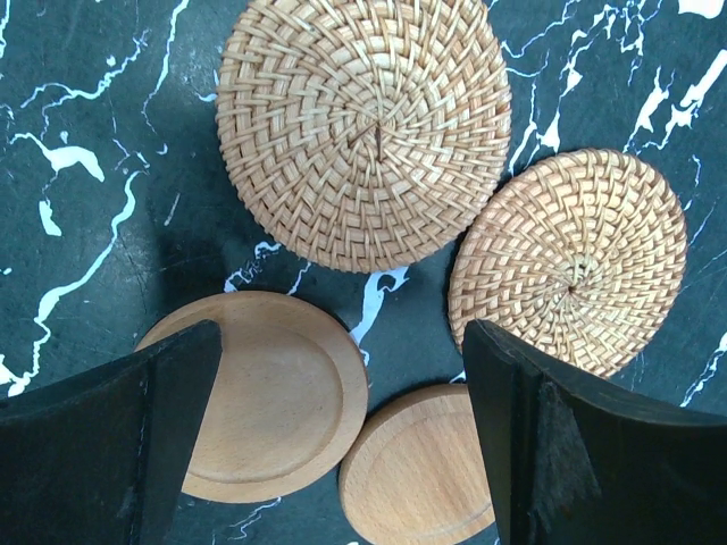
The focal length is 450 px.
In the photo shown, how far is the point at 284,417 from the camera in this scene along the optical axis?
0.17 metres

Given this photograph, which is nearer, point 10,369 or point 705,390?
point 10,369

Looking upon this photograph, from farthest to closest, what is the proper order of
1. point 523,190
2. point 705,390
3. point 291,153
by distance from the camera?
point 705,390, point 523,190, point 291,153

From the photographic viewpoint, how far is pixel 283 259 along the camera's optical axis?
157 mm

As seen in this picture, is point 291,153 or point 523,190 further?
point 523,190

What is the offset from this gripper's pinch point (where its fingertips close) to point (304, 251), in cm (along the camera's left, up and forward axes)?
(1.2, 2.5, 0.1)

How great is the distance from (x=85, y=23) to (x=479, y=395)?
0.15 metres

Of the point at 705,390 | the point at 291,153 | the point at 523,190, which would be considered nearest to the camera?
the point at 291,153

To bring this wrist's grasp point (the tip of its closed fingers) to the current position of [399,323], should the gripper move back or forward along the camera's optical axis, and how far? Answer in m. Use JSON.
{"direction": "forward", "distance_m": 0.026}

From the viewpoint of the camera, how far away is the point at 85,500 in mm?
75

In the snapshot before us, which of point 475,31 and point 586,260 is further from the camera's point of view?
point 586,260

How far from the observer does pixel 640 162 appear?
16.8 cm

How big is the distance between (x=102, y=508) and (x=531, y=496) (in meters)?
0.08

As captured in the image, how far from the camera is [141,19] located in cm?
12.5

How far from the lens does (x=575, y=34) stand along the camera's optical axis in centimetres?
15.3

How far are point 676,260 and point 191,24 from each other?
0.20 metres

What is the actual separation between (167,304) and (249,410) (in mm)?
48

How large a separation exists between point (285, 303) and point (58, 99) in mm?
89

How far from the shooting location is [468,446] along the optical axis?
197mm

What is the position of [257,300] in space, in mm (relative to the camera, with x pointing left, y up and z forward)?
(36, -8, 149)

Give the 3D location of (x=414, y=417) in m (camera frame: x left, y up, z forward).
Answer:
(-0.020, -0.058, 0.183)

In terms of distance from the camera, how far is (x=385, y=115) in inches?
5.59

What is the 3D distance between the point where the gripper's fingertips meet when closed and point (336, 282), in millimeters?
21

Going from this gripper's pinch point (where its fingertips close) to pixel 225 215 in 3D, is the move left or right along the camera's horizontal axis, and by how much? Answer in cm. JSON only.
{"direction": "left", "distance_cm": 3.8}

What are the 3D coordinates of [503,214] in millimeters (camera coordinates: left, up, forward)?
(-51, 23, 164)

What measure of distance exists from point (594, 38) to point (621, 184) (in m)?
0.05

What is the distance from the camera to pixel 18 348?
0.15 m
